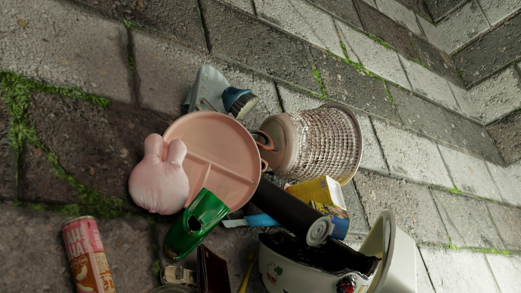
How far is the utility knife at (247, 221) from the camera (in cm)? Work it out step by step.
Opposite edges: (222, 223), (273, 219)
True size across the line of sight ≈ 11.7 cm
Size in the image = √((273 - 222)² + (223 - 219)²) = 51 px
Focal length ≈ 460 px
Depth = focal length × true size / size in the image = 460 × 11.7 / 51 = 105.5 cm
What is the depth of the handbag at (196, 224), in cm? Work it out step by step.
Opposite edges: (218, 198), (165, 254)
True size across the line of sight ≈ 14.6 cm
Size in the image = √((218 - 165)² + (254 - 198)²) = 77 px
Depth = focal length × true size / size in the image = 460 × 14.6 / 77 = 87.2 cm
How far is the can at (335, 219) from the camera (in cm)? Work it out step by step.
Opposite edges: (319, 202), (342, 240)
True size across the line of sight ≈ 9.7 cm
Size in the image = √((342 - 319)² + (240 - 202)²) = 44 px
Depth = focal length × true size / size in the image = 460 × 9.7 / 44 = 101.4 cm
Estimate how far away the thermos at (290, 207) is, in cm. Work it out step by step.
Opposite edges: (255, 190), (327, 237)
True size across the line of sight ≈ 18.3 cm
Size in the image = √((327 - 255)² + (237 - 190)²) = 86 px
Depth = focal length × true size / size in the image = 460 × 18.3 / 86 = 97.9 cm
